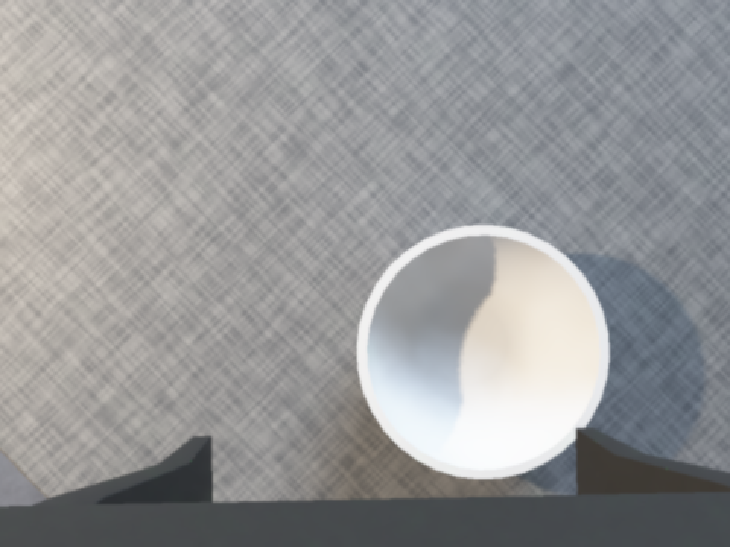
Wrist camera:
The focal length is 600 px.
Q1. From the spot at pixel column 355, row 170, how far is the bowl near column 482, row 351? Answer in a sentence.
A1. The spot at pixel column 355, row 170 and the bowl near column 482, row 351 are 7.9 centimeters apart.

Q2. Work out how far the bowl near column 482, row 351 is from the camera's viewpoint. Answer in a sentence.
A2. The bowl near column 482, row 351 has a depth from the camera of 21.5 centimeters.

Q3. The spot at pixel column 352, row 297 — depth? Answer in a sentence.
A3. The camera depth at the spot at pixel column 352, row 297 is 21.7 centimeters.

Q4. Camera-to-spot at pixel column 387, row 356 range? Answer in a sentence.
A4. The camera sees the spot at pixel column 387, row 356 at a depth of 20.6 centimeters.

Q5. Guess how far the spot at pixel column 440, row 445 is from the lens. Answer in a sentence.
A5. Relative to the camera, the spot at pixel column 440, row 445 sits at a depth of 19.8 centimeters.

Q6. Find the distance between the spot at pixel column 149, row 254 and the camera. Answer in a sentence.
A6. From the viewpoint of this photo, the spot at pixel column 149, row 254 is 21.4 centimeters away.

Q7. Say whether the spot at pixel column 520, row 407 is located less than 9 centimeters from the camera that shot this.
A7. no

